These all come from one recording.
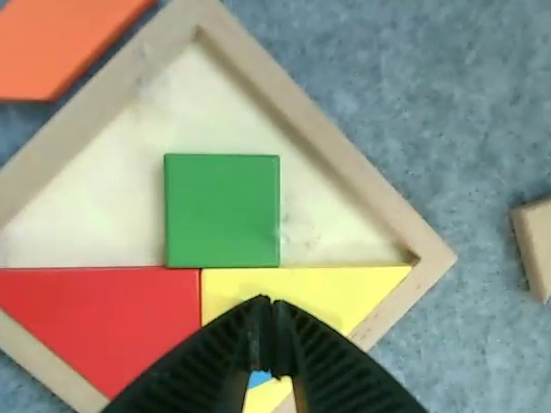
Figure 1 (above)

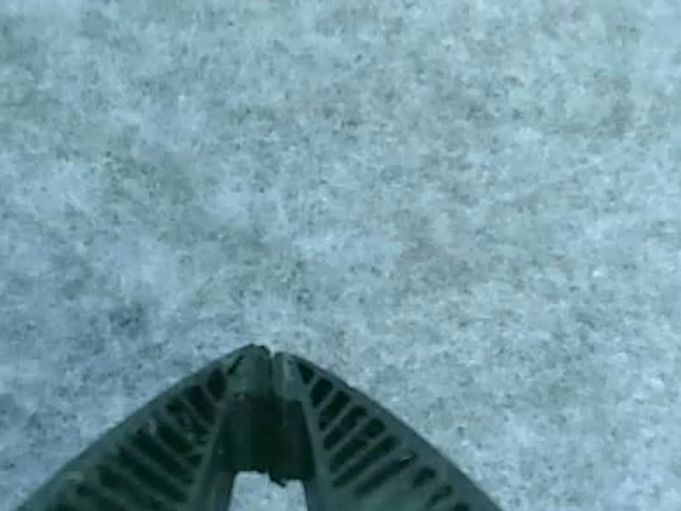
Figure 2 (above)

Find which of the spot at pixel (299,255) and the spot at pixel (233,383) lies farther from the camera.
the spot at pixel (299,255)
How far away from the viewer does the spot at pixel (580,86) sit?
about 165 mm
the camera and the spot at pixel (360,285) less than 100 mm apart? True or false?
false
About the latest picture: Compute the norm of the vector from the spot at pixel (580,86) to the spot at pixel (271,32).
about 66 mm
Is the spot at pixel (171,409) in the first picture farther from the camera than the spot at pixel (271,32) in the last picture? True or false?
false
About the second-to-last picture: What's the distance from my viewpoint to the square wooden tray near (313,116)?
about 150 mm
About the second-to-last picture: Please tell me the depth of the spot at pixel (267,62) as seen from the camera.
about 148 mm
